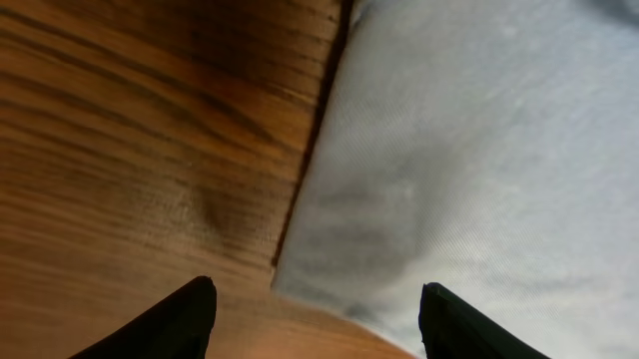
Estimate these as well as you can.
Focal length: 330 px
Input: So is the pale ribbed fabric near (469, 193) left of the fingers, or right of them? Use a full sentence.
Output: In this image, the pale ribbed fabric sits on the gripper's right.
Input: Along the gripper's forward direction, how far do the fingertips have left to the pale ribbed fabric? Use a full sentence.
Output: The axial distance from the jaws to the pale ribbed fabric is 2.2 cm.
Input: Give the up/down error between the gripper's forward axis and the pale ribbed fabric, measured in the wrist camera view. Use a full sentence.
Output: Relative to where the jaws point in the wrist view, the pale ribbed fabric is 2.2 cm up.
